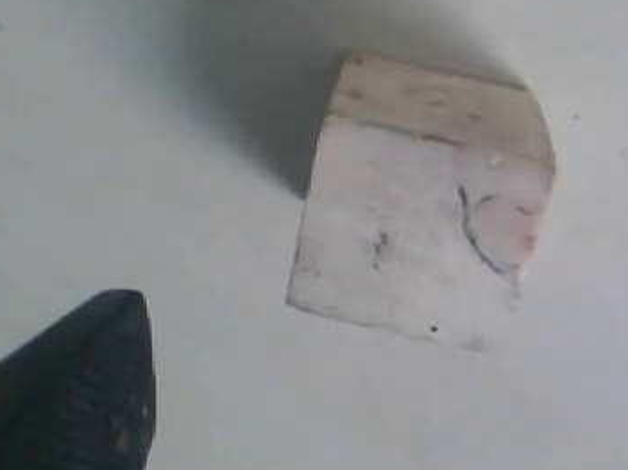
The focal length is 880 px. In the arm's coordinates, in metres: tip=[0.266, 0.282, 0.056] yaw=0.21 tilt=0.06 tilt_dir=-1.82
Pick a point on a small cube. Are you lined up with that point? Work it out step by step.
Small cube: pixel (432, 174)
Where the gripper would land: (436, 217)
Error right in the picture: about -0.001 m
Error up in the picture: about 0.008 m
Picture right, in the arm's axes = (cos(yaw), sin(yaw)) = (cos(0.21), sin(0.21)) = (0.978, 0.208)
Picture up, in the arm's axes = (-sin(yaw), cos(yaw)) = (-0.208, 0.978)
Move = error right * picture right + error up * picture up = -0.001 * (0.978, 0.208) + 0.008 * (-0.208, 0.978) = (-0.003, 0.008) m
New position = tip + move = (0.266, 0.282) + (-0.003, 0.008) = (0.263, 0.290) m
Length of the move = sqrt((-0.003)^2 + 0.008^2) = 0.009 m
Lined up (within 0.02 m)? 0.009 < 0.02, so yes
